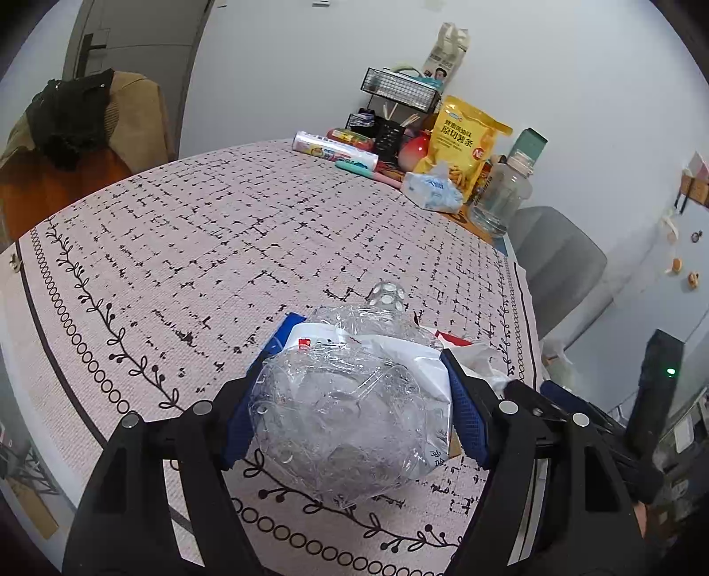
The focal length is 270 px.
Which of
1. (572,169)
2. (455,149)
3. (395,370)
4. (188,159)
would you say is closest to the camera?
(395,370)

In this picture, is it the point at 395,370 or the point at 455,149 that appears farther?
the point at 455,149

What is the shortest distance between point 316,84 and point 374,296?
1136 millimetres

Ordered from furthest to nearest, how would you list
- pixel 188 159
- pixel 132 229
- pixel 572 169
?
pixel 572 169
pixel 188 159
pixel 132 229

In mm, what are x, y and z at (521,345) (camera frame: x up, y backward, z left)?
(-89, -332, -240)

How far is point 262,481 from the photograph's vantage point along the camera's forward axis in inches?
5.08

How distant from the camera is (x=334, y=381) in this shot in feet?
0.298

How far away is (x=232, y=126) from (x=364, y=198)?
1.217 metres

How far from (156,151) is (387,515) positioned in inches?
29.14

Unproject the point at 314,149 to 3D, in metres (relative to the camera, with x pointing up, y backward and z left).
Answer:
(0.308, -0.565, 0.091)

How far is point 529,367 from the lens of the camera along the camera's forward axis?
303 mm

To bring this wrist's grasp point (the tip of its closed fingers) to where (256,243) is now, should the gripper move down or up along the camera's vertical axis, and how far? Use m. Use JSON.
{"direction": "up", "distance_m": 0.081}

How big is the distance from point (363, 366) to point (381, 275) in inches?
9.36

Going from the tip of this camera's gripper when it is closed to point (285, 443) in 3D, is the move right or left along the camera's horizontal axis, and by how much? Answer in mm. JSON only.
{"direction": "left", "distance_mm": 22}

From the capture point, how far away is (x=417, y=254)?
0.403 m

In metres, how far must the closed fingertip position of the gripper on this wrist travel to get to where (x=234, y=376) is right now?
0.103

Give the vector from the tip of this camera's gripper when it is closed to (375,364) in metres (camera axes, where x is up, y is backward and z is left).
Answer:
(0.005, 0.032, -0.008)

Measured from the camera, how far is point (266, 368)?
0.306 feet

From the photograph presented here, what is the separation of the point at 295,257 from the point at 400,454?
0.817ft

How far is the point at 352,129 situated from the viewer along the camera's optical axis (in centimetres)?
87.2

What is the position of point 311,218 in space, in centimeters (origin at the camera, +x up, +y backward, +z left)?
(9.1, -37.0, 6.0)

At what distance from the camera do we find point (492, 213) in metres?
0.615

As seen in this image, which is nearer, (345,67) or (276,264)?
(276,264)

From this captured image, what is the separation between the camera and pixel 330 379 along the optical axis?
3.60 inches

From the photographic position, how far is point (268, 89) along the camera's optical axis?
1.033m

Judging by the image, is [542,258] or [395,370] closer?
[395,370]

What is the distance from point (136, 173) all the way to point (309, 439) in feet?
2.052
